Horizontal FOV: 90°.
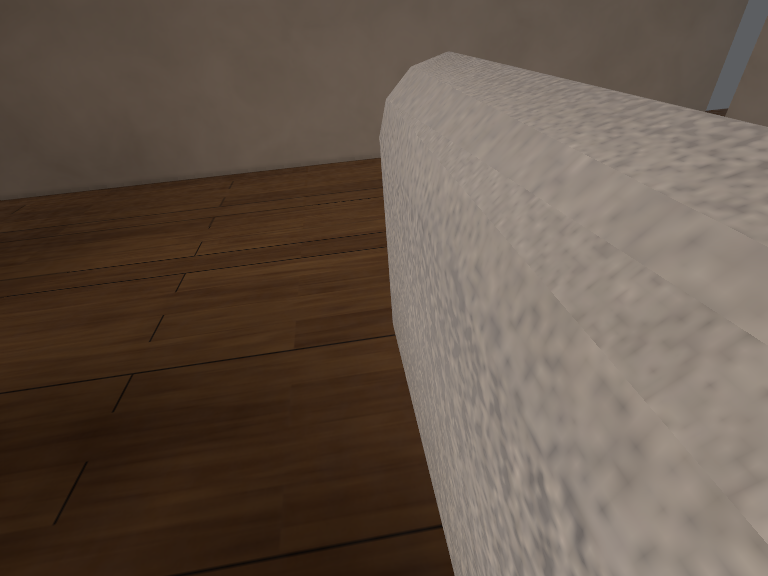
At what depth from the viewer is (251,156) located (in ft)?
7.838

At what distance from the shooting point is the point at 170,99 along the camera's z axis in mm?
2155

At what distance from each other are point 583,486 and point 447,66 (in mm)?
394

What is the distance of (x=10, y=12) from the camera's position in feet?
6.088

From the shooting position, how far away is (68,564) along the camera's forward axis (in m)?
0.685

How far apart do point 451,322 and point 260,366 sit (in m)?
0.911

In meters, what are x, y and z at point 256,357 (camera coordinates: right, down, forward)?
(-0.360, 0.196, 1.078)

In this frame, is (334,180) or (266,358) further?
(334,180)

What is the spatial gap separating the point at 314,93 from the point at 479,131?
2.301 metres

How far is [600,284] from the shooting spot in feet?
0.408

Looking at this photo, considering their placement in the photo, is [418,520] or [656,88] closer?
[418,520]

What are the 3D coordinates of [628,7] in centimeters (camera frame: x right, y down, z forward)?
(141.8, -162.7, 221.3)

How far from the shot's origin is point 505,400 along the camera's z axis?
0.546 feet

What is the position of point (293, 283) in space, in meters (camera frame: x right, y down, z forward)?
(-0.325, -0.016, 1.370)

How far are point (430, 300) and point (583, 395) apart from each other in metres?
0.189

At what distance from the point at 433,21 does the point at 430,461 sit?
7.827 ft

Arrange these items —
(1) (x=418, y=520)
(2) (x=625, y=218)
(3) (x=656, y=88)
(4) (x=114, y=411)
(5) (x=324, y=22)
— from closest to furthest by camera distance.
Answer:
1. (2) (x=625, y=218)
2. (1) (x=418, y=520)
3. (4) (x=114, y=411)
4. (5) (x=324, y=22)
5. (3) (x=656, y=88)

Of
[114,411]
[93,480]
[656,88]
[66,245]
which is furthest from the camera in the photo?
[656,88]

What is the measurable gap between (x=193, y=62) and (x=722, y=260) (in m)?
2.575

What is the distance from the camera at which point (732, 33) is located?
2.373m

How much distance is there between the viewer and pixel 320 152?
243.4cm

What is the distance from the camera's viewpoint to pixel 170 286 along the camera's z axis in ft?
4.626

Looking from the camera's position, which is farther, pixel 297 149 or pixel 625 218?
pixel 297 149
